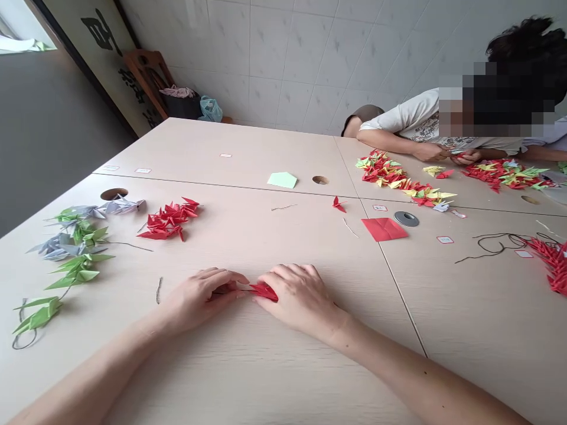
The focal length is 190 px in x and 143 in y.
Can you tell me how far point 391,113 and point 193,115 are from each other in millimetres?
1348

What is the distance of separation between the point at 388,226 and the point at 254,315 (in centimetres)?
39.1

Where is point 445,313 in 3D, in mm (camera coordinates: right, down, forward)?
(284, 234, 338)

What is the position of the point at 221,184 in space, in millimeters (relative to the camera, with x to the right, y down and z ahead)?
(-152, -92, 448)

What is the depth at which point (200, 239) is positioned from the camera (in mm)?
365

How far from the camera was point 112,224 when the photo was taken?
0.371 m

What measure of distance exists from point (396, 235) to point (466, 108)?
0.599 metres

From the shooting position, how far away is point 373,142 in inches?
32.61

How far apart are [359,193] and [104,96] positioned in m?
1.533

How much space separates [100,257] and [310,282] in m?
0.373

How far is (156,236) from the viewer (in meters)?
0.343

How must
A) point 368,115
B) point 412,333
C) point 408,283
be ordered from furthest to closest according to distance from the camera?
point 368,115, point 408,283, point 412,333

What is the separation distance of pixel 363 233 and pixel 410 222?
15.8cm

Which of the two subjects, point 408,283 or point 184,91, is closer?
point 408,283

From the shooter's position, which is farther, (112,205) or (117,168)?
(117,168)

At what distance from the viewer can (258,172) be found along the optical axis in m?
0.560

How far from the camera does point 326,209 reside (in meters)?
0.479

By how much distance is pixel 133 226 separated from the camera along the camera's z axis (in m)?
0.372

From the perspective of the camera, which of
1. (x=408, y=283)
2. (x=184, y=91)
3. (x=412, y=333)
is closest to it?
(x=412, y=333)

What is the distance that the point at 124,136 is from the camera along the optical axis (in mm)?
1184

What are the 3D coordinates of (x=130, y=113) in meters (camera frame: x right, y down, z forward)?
(-1.020, -0.877, 1.193)

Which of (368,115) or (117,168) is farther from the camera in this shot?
(368,115)

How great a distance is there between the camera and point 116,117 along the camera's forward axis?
1.098 meters
